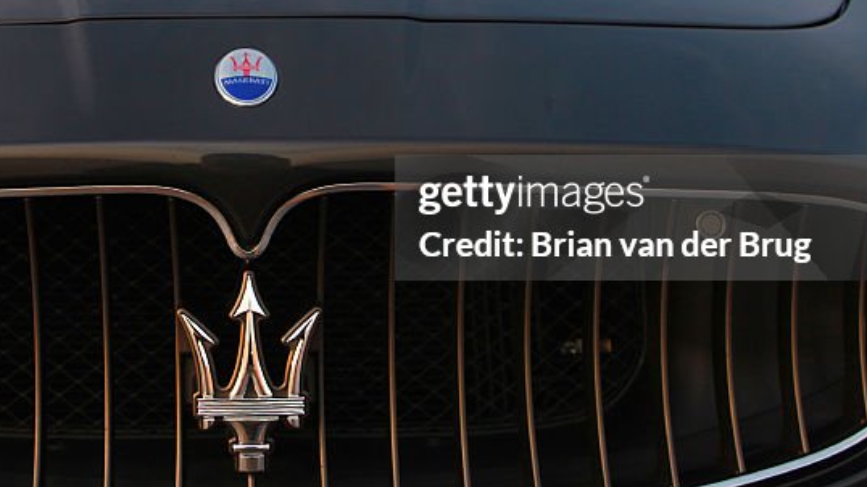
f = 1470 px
Operator: How far from the camera would you say the chrome grille trim is?
A: 3.9 ft
B: 2.1 ft
Robot: A
Operator: Please report the distance between the lens and point (218, 295).
A: 13.2 ft
B: 4.2 ft
C: 2.3 ft
D: 7.4 ft
Robot: B
Operator: Find out if the chrome grille at (102, 368) is farther than 2.8 ft from the camera
A: No
B: Yes
Robot: B
Operator: How far does the camera sit from the grille badge holder?
A: 1.9 ft
B: 5.9 ft
C: 2.7 ft
D: 4.0 ft
Robot: D
Operator: Guess how far point (202, 263) is from the lens.
A: 6.5 ft
B: 4.2 ft
Robot: B
Operator: Please determine how far apart the chrome grille trim at (255, 250) and the grille badge holder at (248, 379) are.
A: 0.4 ft
B: 1.2 ft
C: 0.7 ft
Robot: A
Operator: How far from the camera would you say point (224, 102) is?
A: 1.8 ft
B: 4.0 ft
C: 8.8 ft
Robot: B
